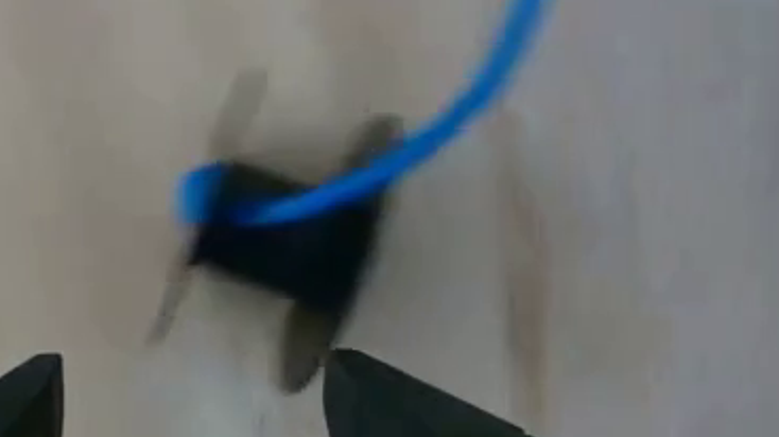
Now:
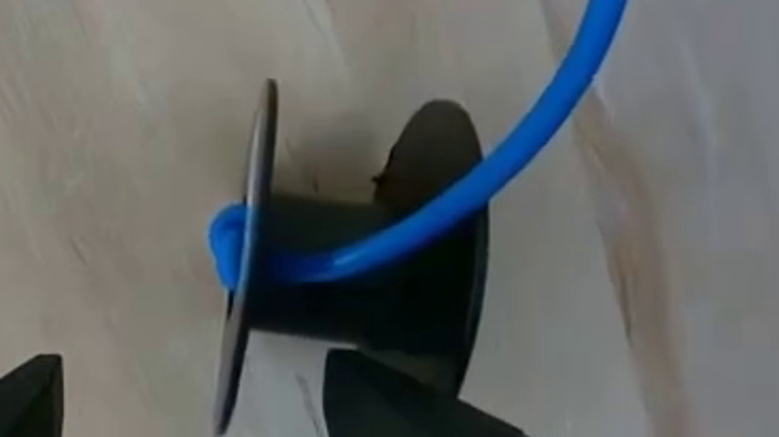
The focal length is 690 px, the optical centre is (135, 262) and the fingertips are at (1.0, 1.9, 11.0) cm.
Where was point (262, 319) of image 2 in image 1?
[208, 257]
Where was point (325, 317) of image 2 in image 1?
[256, 261]
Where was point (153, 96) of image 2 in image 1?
[161, 72]
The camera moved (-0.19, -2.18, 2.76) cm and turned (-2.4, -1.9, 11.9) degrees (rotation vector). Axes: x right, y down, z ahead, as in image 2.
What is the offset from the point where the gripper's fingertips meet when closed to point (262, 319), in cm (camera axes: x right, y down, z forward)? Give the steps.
Match in image 1: (208, 257)
Lens distortion: small
With the camera's turn undone = (208, 257) rotated by (2.4, 1.9, -11.9) degrees = (226, 211)
Disparity in y = 211 - 319 = -108 px
Pixels from centre = 211 - 262 = -51 px
Depth = (focal length × move down - pixels from centre × move ahead) / disparity = (690 × (-2.18) - (-51) × 2.76) / (-108) = (-1504.2 - (-140.76)) / (-108) = -1363.44 / (-108) = 12.6 cm
Right of the camera = (x - centre x) × depth / focal length = (262 - 135) × 12.6 / 690 = 2.3 cm
Down from the camera = (y - centre y) × depth / focal length = (319 - 262) × 12.6 / 690 = 1.0 cm
Offset = (right, down, depth) - fingertips = (2.3, 1.0, 12.6) - (1.0, 1.9, 11.0) = (1.3, -0.9, 1.6) cm
Is that point where the fingertips would close? no
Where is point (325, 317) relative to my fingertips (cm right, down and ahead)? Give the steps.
Match in image 1: (256, 261)
Lens distortion: small
With the camera's turn undone = (256, 261) rotated by (2.4, 1.9, -11.9) degrees = (274, 205)
Disparity in y = 205 - 317 = -112 px
Pixels from centre = 205 - 262 = -57 px
Depth = (focal length × move down - pixels from centre × move ahead) / disparity = (690 × (-2.18) - (-57) × 2.76) / (-112) = (-1504.2 - (-157.32)) / (-112) = -1346.88 / (-112) = 12.0 cm
Right of the camera = (x - centre x) × depth / focal length = (325 - 135) × 12.0 / 690 = 3.3 cm
Down from the camera = (y - centre y) × depth / focal length = (317 - 262) × 12.0 / 690 = 1.0 cm
Offset = (right, down, depth) - fingertips = (3.3, 1.0, 12.0) - (1.0, 1.9, 11.0) = (2.3, -0.9, 1.0) cm
Is that point where the fingertips would close? maybe
